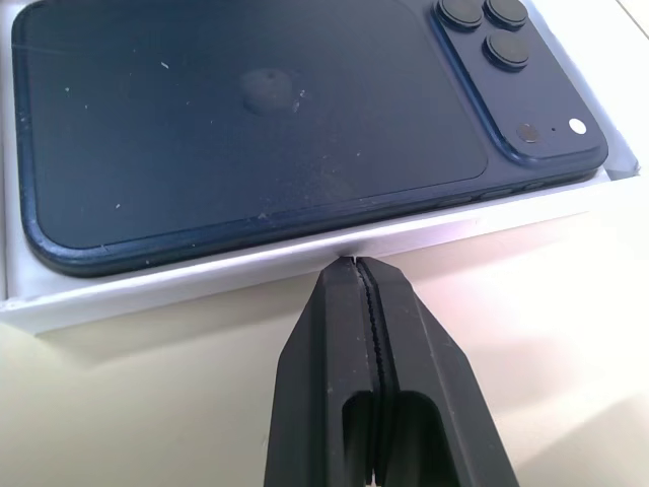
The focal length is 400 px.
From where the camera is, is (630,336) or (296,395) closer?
(296,395)

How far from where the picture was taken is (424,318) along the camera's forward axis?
0.229ft

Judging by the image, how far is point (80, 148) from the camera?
8.7 centimetres

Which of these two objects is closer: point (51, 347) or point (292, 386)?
point (292, 386)

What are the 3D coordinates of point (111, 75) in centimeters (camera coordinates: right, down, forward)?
(-5.0, -4.0, 9.5)

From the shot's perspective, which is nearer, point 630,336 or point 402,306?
point 402,306

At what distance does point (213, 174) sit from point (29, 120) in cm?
4.2

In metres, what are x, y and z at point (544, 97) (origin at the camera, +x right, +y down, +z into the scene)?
(0.070, -0.045, 0.123)

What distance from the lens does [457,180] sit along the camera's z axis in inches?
4.12

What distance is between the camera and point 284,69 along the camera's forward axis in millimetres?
105

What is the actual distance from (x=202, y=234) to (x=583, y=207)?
124 millimetres

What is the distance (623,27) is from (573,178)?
0.13 m

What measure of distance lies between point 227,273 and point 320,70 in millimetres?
61

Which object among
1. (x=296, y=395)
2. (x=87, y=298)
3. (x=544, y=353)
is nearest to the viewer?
(x=296, y=395)

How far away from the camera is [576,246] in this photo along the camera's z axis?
0.14 meters

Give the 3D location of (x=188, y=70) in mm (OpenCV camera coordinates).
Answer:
(-33, -43, 99)

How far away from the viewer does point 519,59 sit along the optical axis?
0.12m

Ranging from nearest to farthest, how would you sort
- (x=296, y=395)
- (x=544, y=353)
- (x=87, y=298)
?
(x=296, y=395) < (x=87, y=298) < (x=544, y=353)

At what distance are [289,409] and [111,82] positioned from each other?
85 mm

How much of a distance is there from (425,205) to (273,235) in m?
0.04

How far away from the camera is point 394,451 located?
61 millimetres

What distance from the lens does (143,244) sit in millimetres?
81

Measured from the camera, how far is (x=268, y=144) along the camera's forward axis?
0.313ft
